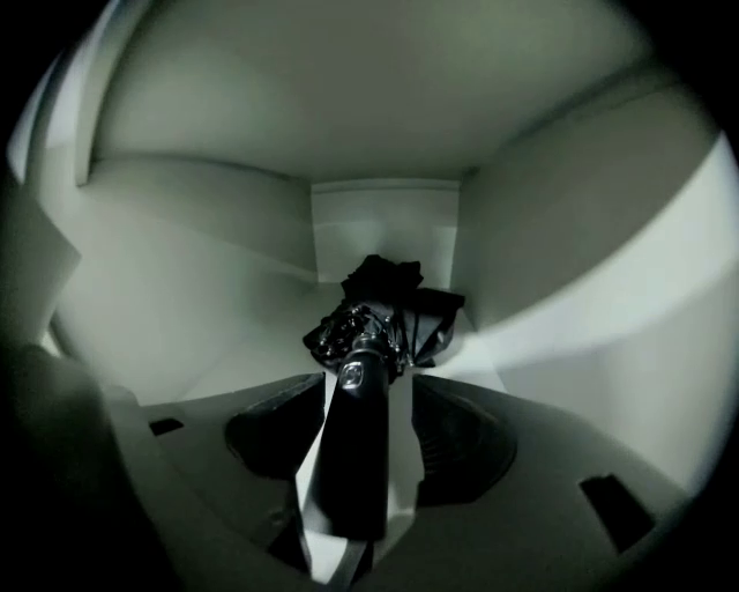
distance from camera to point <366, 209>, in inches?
approx. 12.5 in
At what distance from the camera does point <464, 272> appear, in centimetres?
approx. 25.3 cm
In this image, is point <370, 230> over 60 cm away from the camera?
no
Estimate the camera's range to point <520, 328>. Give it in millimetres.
approx. 111 mm
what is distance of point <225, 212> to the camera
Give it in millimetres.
approx. 155 mm
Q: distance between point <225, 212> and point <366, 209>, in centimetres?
approx. 23.6 cm
